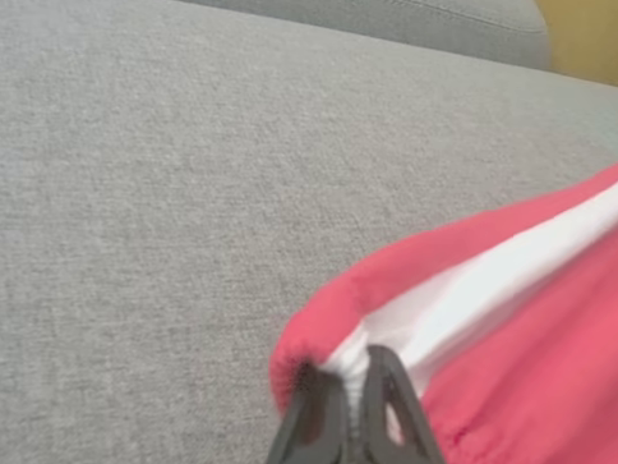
Question: How far from the camera would you say the spot at x=14, y=249 is? Roughly is fine. Tell me briefly.
Answer: Depth: 160 millimetres.

Question: quick q: the spot at x=125, y=378 farther from cam than the spot at x=105, y=162? Yes or no?
Answer: No.

Question: What's the camera depth reading for the spot at x=72, y=400? Roughly is fine. Answer in a sentence.
Answer: I'd say 137 millimetres.

Question: between the spot at x=144, y=216 and the spot at x=152, y=122 which is further from camera
Tell me briefly.
Answer: Probably the spot at x=152, y=122.

Question: Tell me the distance from the viewpoint to the spot at x=63, y=203. Roughly is fine. Answer in a sentence.
Answer: It's 176 millimetres away.

